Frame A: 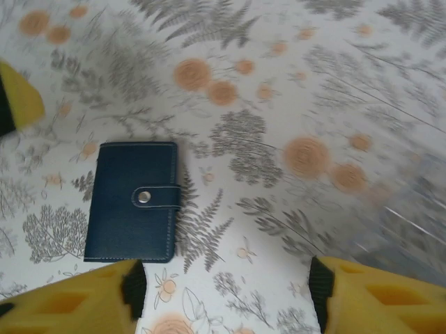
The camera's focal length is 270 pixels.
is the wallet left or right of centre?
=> Left.
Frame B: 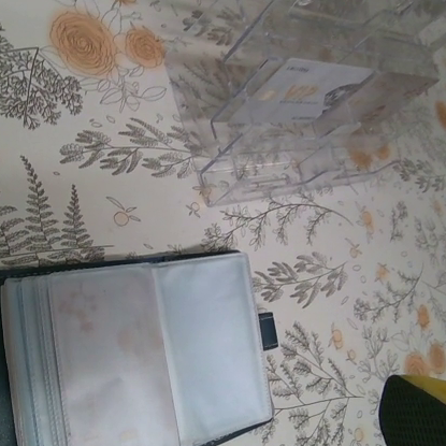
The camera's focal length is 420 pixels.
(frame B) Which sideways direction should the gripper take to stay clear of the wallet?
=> Right.
